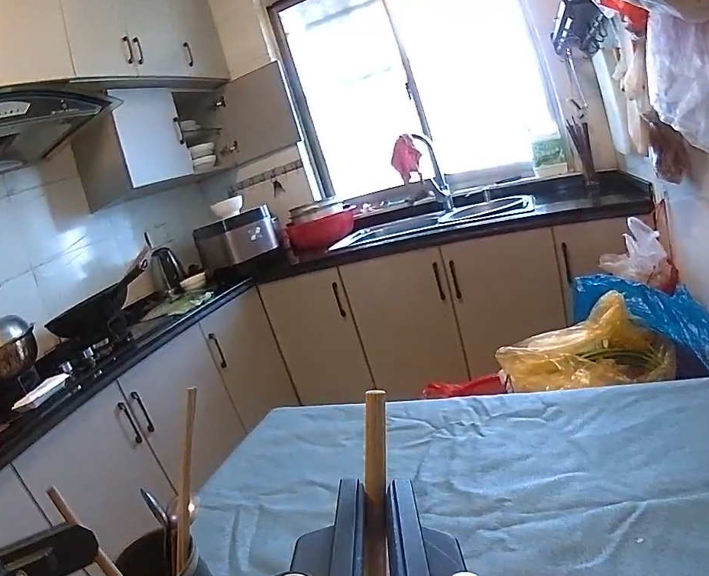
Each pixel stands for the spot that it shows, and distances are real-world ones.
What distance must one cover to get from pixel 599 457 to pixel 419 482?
19.2 centimetres

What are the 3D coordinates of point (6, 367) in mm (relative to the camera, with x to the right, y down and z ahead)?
(-919, 162, 975)

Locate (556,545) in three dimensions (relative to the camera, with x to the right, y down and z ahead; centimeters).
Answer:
(16.9, 20.7, 31.8)

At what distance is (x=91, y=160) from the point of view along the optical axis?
1616mm

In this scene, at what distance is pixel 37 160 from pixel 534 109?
78.97 inches

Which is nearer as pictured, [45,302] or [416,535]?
[416,535]

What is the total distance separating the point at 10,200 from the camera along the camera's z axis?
1.359 meters

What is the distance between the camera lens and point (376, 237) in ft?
5.649

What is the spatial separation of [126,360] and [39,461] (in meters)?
0.383

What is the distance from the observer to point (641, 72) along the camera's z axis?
2.374 feet

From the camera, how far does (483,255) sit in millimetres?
1447

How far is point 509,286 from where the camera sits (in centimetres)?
144.8

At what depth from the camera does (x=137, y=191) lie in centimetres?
172.3

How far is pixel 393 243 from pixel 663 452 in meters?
1.222

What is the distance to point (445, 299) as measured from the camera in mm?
1544

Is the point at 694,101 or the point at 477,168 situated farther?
the point at 477,168

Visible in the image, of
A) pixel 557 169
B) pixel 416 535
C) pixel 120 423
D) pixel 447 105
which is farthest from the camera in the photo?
pixel 447 105

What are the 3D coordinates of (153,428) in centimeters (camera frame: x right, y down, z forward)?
(-57.3, 37.8, 119.9)

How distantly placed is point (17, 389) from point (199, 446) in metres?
0.599

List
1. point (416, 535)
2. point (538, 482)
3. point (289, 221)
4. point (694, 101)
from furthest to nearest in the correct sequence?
point (289, 221) > point (694, 101) > point (538, 482) > point (416, 535)

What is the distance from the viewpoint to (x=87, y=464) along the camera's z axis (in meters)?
0.970

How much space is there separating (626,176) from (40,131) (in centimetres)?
200.8

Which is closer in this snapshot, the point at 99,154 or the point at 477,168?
the point at 99,154
